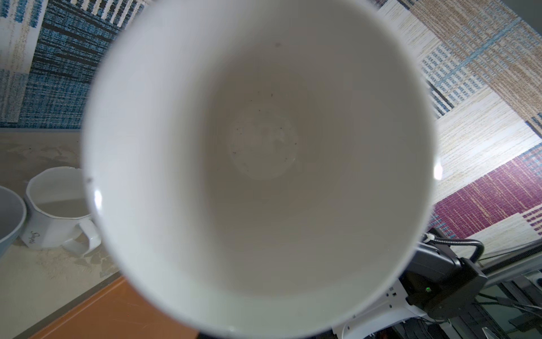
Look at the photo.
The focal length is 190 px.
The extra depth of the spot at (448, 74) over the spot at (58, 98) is sixteen centimetres.
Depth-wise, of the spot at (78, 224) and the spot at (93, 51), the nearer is the spot at (78, 224).
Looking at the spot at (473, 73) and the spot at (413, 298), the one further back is the spot at (473, 73).
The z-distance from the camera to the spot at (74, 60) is thirty-eight centimetres.
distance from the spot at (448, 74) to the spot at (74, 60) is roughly ninety-five centimetres
